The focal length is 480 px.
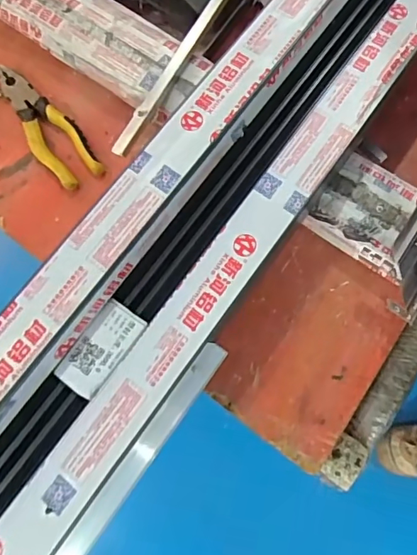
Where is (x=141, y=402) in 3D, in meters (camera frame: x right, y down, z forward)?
(-0.045, 0.089, 0.410)

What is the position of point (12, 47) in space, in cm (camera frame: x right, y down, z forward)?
(-24.7, -30.0, 62.6)

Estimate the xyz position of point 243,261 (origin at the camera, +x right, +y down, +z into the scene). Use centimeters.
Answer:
(3.1, -1.7, 41.0)

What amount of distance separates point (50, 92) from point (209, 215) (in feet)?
1.050

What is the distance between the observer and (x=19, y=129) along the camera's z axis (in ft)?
2.000

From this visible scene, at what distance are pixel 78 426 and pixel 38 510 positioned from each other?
0.187 ft

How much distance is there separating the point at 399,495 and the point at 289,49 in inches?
55.43

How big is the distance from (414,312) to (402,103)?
248 millimetres

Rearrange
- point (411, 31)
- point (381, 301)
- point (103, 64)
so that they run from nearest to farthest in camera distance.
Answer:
point (411, 31) < point (381, 301) < point (103, 64)

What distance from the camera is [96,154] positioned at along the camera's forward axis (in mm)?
578

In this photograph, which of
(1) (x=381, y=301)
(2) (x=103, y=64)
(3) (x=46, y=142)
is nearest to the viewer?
(1) (x=381, y=301)

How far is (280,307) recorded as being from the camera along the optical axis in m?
0.510

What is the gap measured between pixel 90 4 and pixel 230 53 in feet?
0.803

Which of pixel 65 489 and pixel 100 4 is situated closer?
pixel 65 489

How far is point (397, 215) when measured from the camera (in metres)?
0.437

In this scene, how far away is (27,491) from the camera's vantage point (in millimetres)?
423

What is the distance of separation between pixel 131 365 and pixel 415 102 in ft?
1.336

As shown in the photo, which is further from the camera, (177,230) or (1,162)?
(1,162)

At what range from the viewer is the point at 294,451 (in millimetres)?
490

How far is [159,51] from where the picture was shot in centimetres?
52.4

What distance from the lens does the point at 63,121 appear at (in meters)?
0.583

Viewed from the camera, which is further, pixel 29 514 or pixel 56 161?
pixel 56 161

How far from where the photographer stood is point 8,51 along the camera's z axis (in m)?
0.629
